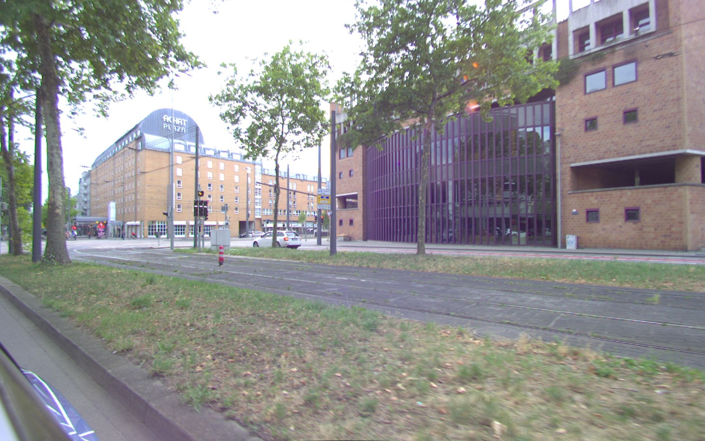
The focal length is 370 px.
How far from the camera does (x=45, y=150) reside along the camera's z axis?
1227 cm

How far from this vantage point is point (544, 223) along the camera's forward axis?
2951 centimetres

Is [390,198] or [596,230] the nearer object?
[596,230]

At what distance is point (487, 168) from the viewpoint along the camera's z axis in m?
31.6

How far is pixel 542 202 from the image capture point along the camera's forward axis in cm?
3108

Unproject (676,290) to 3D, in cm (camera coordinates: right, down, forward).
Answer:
(729, 152, 810)

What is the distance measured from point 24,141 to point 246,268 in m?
15.3

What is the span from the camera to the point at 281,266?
14.7 meters

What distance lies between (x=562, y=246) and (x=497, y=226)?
4.98 m

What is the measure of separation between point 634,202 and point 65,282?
101 ft

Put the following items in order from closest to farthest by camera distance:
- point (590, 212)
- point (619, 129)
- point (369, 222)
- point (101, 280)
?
point (101, 280), point (619, 129), point (590, 212), point (369, 222)

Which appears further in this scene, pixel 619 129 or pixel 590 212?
pixel 590 212

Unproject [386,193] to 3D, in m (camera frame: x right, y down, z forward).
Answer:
(4.37, -2.82, 40.76)

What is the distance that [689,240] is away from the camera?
74.3ft

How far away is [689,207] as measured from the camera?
74.3 feet

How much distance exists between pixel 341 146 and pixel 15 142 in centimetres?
3710

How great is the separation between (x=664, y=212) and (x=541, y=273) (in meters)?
19.7

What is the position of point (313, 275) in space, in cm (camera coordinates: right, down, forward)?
(-108, 178, 1190)

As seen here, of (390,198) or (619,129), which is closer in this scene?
(619,129)

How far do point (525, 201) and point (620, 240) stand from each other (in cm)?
804

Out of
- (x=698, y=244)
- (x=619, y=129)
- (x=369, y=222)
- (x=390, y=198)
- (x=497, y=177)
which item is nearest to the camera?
(x=698, y=244)

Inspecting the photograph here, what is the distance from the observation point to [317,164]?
4204cm

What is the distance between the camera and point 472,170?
32.4 m
